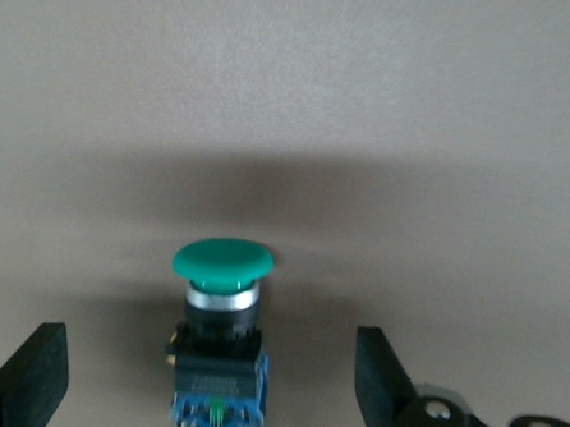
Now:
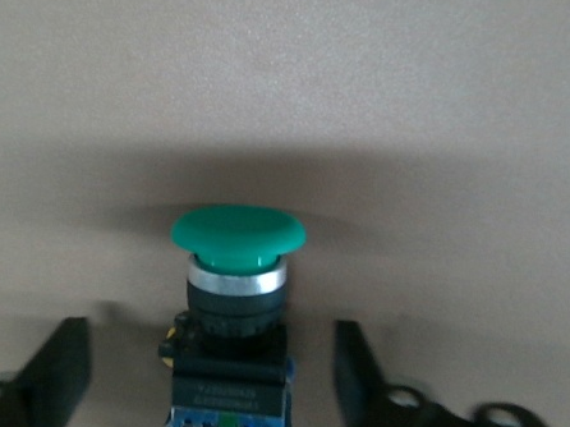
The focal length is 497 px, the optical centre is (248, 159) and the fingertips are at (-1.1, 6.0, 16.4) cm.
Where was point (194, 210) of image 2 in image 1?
[189, 242]
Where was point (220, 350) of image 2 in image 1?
[210, 350]
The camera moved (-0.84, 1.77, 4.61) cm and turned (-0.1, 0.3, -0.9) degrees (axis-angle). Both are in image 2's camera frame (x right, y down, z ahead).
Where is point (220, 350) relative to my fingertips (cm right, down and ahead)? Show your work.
In image 1: (210, 350)
Lens distortion: small
Corrected for the turn = (210, 350) rotated by (0.1, -0.3, 0.9) degrees = (204, 348)
Parallax in x = 204 − 220 = -16 px
Pixels from centre = 204 − 248 = -44 px
Depth = (focal length × move right − pixels from centre × move ahead) ÷ parallax = (497 × (-0.84) − (-44) × 4.61) ÷ (-16) = (-417.48 − (-202.84)) ÷ (-16) = -214.64 ÷ (-16) = 13.4 cm
Right of the camera = (x − centre x) × depth ÷ focal length = (220 − 248) × 13.4 ÷ 497 = -0.8 cm
Down from the camera = (y − centre y) × depth ÷ focal length = (350 − 159) × 13.4 ÷ 497 = 5.1 cm
From the fingertips = (right, down, depth) − fingertips = (-0.8, 5.1, 13.4) − (-1.1, 6.0, 16.4) = (0.3, -0.9, -3.0) cm
If I closed now, would that point be between the fingertips? maybe
